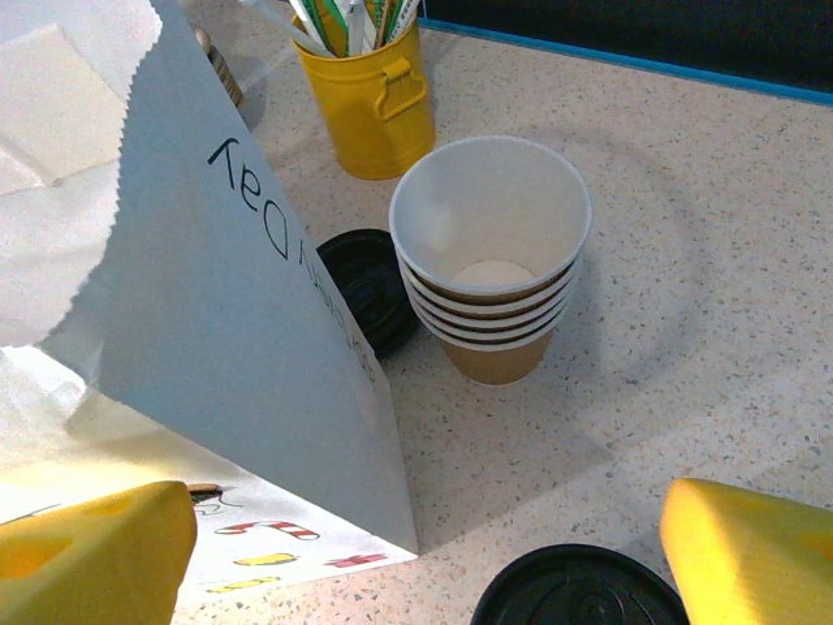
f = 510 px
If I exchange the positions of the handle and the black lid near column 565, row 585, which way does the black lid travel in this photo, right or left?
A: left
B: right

A

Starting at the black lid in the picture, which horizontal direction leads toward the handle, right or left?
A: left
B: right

A

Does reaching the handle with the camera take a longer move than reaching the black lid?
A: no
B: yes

B

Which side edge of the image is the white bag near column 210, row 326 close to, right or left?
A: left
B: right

A

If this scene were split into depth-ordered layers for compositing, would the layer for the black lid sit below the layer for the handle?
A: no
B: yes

A

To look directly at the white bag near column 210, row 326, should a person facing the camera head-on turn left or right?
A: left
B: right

B

